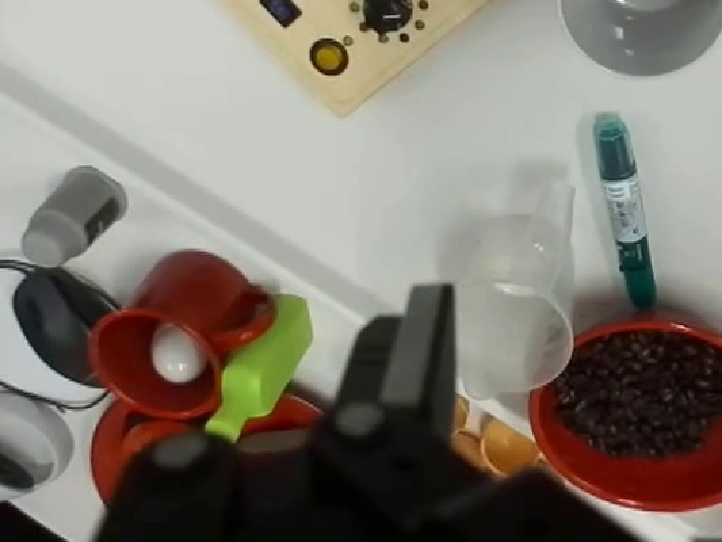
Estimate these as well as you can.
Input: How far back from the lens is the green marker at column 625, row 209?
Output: 0.573 metres
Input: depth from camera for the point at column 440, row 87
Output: 0.594 metres
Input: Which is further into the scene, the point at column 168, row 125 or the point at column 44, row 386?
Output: The point at column 44, row 386
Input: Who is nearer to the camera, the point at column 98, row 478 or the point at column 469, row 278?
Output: The point at column 469, row 278
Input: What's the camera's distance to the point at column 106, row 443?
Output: 0.853 metres
